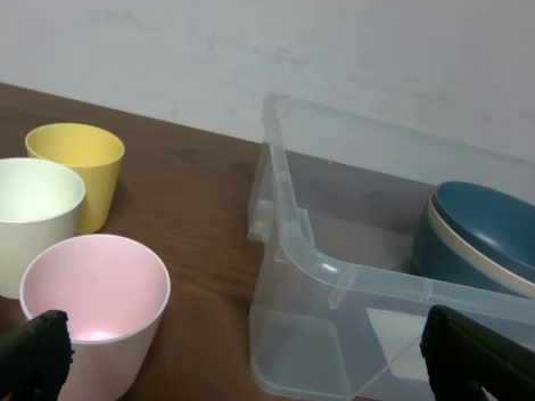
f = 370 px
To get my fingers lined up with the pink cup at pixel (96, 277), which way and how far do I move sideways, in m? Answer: Left by 0.092 metres
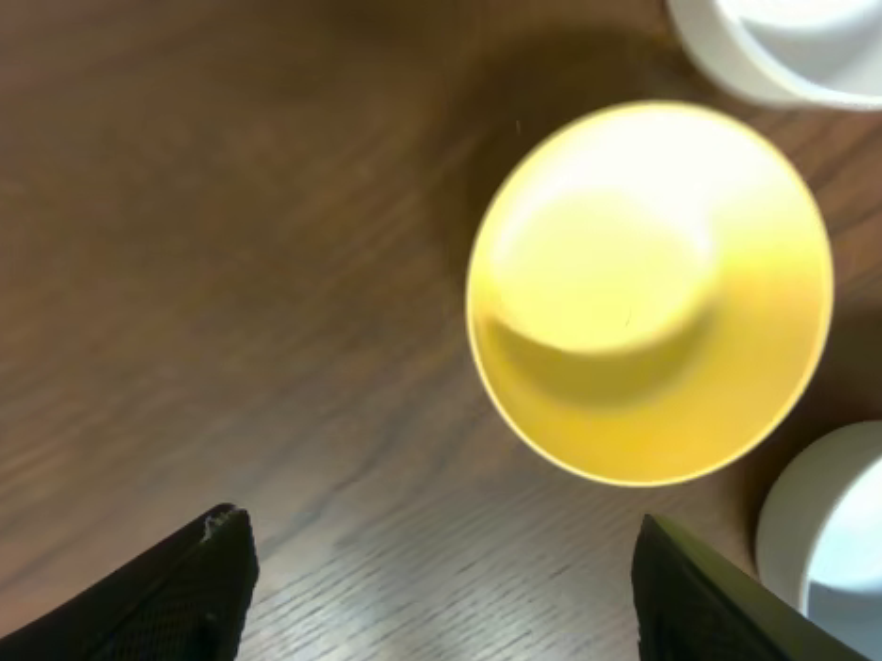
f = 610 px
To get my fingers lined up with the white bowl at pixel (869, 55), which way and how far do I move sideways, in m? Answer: Right by 0.159 metres
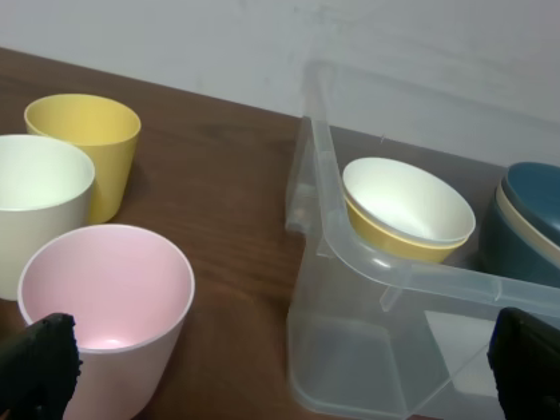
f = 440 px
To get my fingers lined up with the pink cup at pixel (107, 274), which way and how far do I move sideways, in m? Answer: Left by 0.092 metres
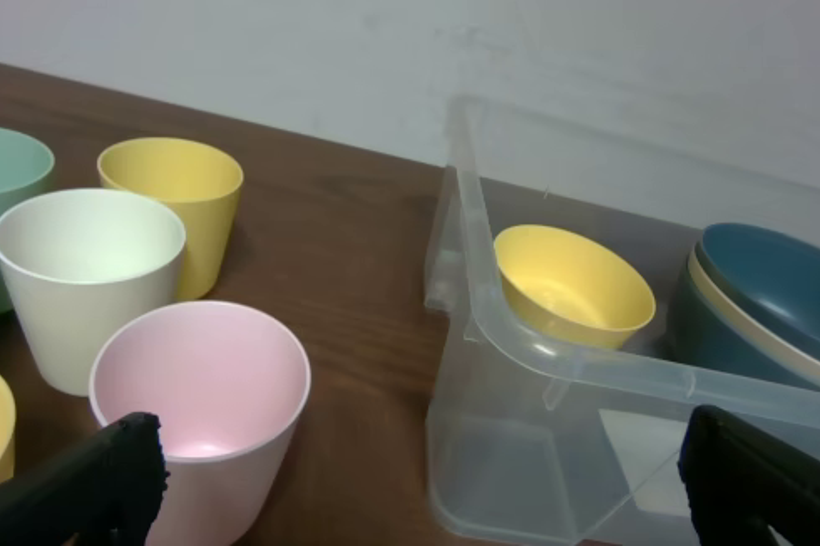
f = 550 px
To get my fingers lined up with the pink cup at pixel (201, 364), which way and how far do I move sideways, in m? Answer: Left by 0.092 metres
